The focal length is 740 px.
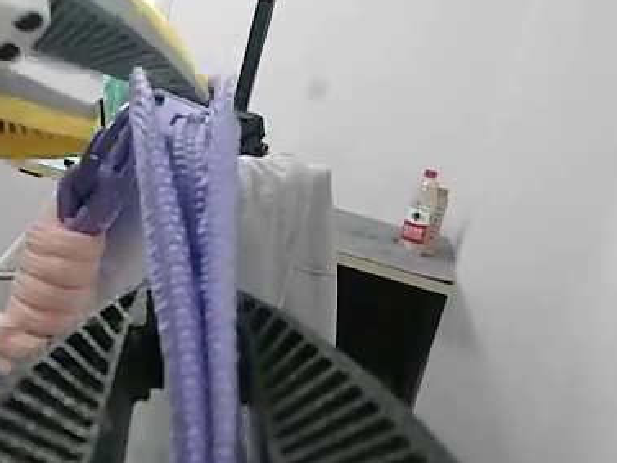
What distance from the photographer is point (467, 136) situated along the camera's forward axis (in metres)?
1.88

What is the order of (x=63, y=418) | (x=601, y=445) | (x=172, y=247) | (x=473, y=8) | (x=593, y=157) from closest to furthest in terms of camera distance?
(x=63, y=418) < (x=172, y=247) < (x=601, y=445) < (x=593, y=157) < (x=473, y=8)

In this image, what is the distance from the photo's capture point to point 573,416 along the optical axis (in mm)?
1328

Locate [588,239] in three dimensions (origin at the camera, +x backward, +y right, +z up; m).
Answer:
(-1.447, 0.519, -0.012)

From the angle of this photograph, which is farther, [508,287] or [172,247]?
[508,287]

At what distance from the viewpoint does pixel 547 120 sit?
1.62 meters

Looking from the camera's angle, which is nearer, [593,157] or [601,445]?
[601,445]

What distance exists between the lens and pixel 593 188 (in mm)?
1467

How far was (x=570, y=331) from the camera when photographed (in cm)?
143.1

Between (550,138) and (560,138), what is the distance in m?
0.03

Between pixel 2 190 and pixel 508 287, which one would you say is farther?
pixel 2 190

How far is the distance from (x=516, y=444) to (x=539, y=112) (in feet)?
2.28

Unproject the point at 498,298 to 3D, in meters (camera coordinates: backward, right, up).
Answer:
(-1.660, 0.406, -0.142)

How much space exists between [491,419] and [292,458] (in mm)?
1630

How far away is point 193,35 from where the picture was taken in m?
2.02

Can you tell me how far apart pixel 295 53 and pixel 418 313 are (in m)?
0.75

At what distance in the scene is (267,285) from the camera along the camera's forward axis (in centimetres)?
74.1

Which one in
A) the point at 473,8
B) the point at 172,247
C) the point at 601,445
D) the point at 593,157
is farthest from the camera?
the point at 473,8

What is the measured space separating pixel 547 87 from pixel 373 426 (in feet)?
5.47

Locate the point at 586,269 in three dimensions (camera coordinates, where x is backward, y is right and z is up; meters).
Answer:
(-1.419, 0.504, -0.066)

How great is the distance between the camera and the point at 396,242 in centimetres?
175.1

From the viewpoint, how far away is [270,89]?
1.98 metres

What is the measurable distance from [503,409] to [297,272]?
3.123 ft
